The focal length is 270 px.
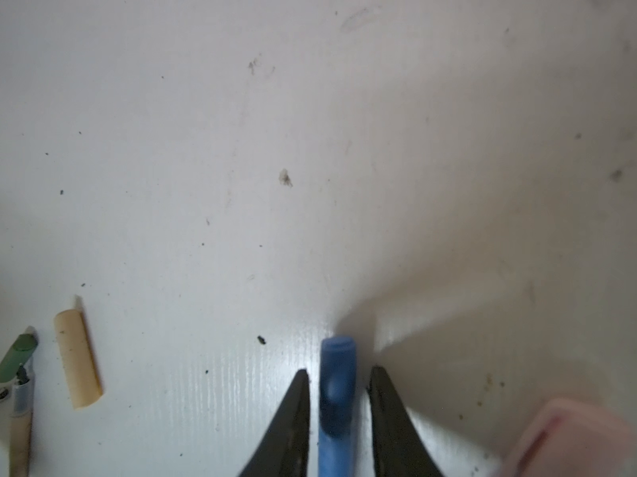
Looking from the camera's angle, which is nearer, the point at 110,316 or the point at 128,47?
the point at 128,47

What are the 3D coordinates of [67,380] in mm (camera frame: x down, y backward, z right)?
(82, -183, -155)

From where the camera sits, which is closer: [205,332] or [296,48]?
[296,48]

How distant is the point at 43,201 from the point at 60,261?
0.133ft

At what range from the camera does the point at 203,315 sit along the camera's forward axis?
5.35 inches

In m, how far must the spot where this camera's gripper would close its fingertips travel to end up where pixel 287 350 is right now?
0.03

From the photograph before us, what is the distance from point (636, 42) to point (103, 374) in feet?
0.91

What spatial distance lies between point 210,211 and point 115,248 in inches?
3.07

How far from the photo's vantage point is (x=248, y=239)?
0.387ft

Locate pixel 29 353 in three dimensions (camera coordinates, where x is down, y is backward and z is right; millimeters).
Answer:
(82, -227, -220)

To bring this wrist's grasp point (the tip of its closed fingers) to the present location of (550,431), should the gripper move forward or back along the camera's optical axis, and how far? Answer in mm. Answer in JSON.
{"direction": "back", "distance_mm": 23}

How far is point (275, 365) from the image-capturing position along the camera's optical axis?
0.393 ft

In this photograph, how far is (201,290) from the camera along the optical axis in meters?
0.13

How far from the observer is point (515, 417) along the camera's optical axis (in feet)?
0.26

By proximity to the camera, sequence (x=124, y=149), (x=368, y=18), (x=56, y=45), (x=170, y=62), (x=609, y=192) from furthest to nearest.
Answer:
(x=56, y=45)
(x=124, y=149)
(x=170, y=62)
(x=368, y=18)
(x=609, y=192)

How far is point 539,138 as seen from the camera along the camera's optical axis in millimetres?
69

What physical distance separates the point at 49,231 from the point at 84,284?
1.91 inches

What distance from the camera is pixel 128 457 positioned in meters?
0.18

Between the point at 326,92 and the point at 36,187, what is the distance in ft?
0.73

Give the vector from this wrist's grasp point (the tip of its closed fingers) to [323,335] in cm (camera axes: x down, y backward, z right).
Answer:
(-1.2, -1.2, -0.4)

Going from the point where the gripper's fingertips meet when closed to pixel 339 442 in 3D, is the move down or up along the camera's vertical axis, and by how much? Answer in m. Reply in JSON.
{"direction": "down", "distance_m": 0.018}

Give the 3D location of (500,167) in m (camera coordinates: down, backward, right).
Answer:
(-0.020, -0.073, 0.053)

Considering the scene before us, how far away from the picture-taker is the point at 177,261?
0.14 meters

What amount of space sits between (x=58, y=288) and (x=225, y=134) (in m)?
0.18

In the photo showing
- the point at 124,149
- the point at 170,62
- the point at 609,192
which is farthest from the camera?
the point at 124,149

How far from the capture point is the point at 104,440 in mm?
193

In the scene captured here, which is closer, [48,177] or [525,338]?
[525,338]
